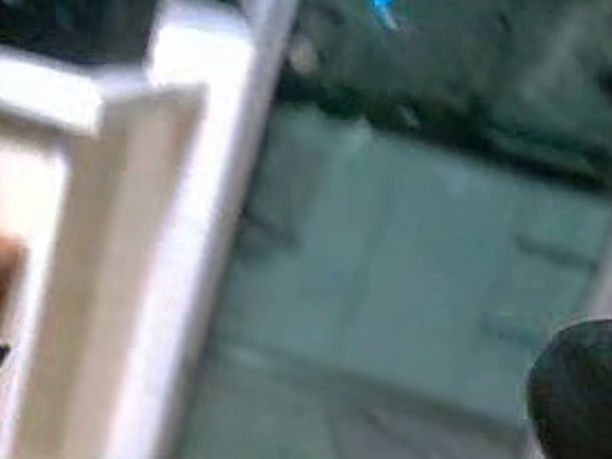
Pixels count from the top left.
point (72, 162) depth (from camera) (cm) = 89.9
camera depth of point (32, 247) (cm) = 87.4
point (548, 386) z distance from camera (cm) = 10.2
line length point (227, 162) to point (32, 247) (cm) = 42.2
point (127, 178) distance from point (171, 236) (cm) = 21.8
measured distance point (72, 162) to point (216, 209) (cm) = 38.4
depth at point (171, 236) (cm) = 127.3
